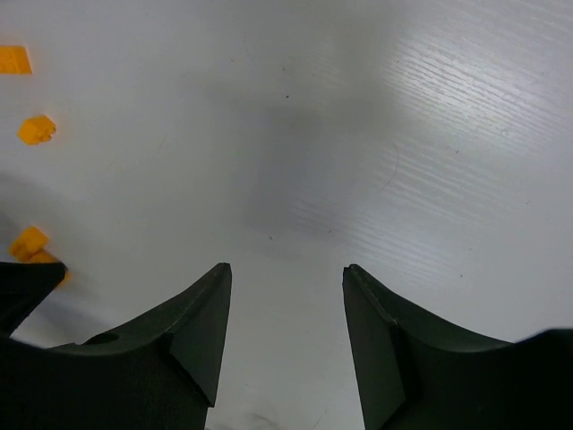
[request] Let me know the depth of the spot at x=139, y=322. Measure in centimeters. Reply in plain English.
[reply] The spot at x=139, y=322 sits 8.6 cm from the camera.
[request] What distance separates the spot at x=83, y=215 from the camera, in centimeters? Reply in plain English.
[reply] In this image, the depth of the spot at x=83, y=215 is roughly 26.7 cm.
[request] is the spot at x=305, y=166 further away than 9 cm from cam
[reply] yes
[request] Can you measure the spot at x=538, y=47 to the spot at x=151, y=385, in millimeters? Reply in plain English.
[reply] The segment joining the spot at x=538, y=47 and the spot at x=151, y=385 has a length of 214 mm.
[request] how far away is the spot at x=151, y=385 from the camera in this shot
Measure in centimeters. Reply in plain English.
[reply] The distance from the camera to the spot at x=151, y=385 is 6.3 cm.
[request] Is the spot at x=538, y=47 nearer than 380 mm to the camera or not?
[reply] yes
